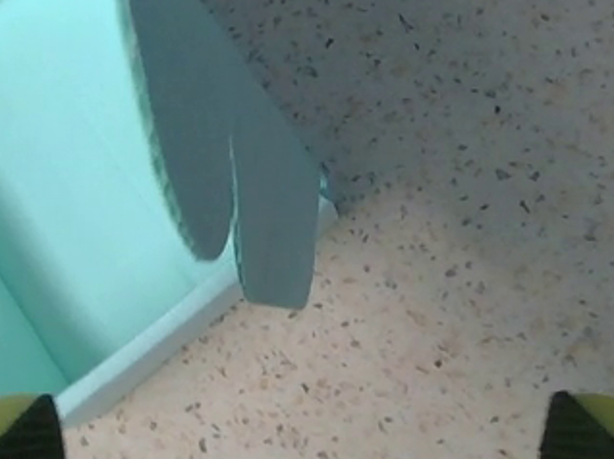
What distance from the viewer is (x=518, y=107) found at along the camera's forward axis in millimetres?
239

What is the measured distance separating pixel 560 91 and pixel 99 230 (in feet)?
0.513

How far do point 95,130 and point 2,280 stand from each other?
0.059 m

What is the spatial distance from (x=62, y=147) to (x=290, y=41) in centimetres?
8.7

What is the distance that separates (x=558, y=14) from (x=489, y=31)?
23mm

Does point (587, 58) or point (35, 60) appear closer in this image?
point (587, 58)

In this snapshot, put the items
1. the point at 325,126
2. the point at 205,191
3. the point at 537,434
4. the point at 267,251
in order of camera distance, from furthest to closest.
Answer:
the point at 325,126 → the point at 537,434 → the point at 267,251 → the point at 205,191

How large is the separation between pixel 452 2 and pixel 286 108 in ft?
0.216

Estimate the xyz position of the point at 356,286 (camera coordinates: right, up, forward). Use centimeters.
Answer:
(1.5, -1.7, 23.8)

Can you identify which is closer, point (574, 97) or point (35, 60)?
point (574, 97)

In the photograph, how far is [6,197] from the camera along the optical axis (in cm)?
25.8

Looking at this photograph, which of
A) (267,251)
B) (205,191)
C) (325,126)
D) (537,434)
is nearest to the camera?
(205,191)

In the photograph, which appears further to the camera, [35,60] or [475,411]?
[35,60]

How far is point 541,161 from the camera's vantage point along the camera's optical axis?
0.772 feet

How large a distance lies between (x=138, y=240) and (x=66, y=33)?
3.22 inches

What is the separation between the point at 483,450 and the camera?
22.6 centimetres

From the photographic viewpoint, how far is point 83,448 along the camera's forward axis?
0.242 metres

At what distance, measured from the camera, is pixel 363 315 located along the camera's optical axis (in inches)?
9.30

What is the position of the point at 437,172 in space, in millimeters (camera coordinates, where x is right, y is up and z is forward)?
(41, 18, 240)

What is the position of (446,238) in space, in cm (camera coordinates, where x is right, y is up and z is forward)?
(4.3, -0.2, 23.6)

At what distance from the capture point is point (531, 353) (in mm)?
227

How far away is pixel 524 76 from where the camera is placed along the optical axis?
0.240 metres

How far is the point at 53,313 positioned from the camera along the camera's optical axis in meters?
0.249
